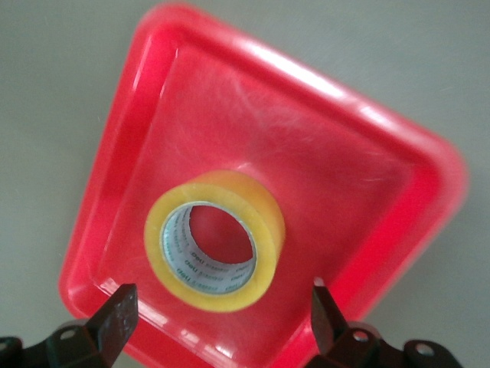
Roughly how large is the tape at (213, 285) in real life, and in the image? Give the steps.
Real size ≈ 12.0 cm
Edge pixels: (154, 273), (281, 213)
Apparent size = √((281 - 154)² + (273 - 213)²) = 140 px
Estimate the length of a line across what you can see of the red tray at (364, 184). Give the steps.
Real size ≈ 26.4 cm
Edge pixels: (99, 150), (380, 295)
Apparent size = √((380 - 99)² + (295 - 150)²) = 316 px
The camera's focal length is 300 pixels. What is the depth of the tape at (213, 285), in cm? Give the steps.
Depth = focal length × real size / apparent size = 300 × 12.0 / 140 = 25.7 cm
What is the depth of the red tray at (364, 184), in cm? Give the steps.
Depth = focal length × real size / apparent size = 300 × 26.4 / 316 = 25.1 cm
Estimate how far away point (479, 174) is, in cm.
21.7
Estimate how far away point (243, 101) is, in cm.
24.6
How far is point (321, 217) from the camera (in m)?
0.254
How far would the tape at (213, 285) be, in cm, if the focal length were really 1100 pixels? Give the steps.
Depth = focal length × real size / apparent size = 1100 × 12.0 / 140 = 94.3 cm
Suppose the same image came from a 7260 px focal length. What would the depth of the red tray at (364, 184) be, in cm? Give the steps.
Depth = focal length × real size / apparent size = 7260 × 26.4 / 316 = 606.5 cm
